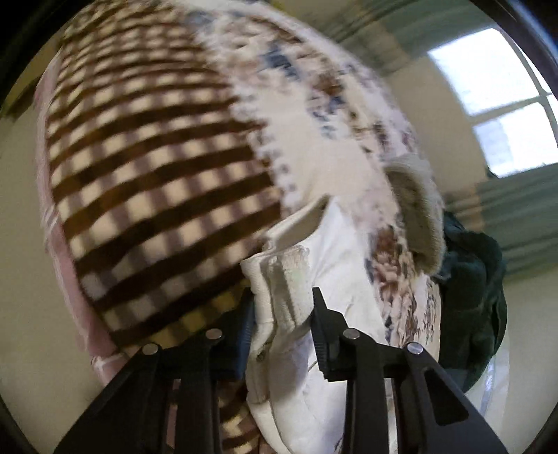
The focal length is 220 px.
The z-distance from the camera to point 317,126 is 316 mm.
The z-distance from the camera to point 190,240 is 157 mm.
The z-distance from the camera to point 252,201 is 201 mm.
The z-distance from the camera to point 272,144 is 237 mm.
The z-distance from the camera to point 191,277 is 153 mm.
